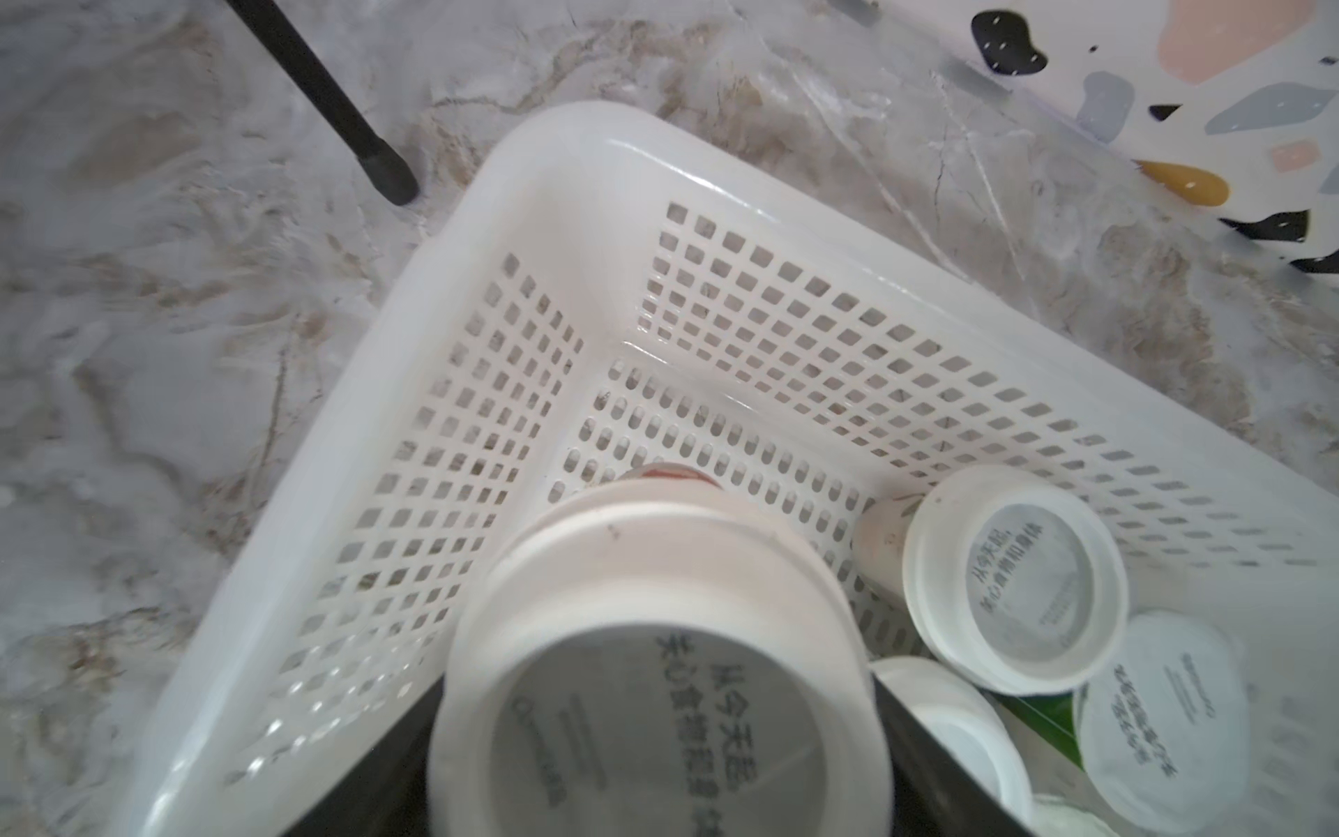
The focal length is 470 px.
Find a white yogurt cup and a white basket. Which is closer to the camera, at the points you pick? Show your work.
White yogurt cup: pixel (1006, 568), depth ≈ 16.9 cm
White basket: pixel (639, 306), depth ≈ 21.0 cm
Comparison: 16.9 < 21.0
Answer: white yogurt cup
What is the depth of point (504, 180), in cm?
13.4
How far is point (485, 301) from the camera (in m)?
0.14
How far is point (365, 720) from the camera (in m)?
0.17
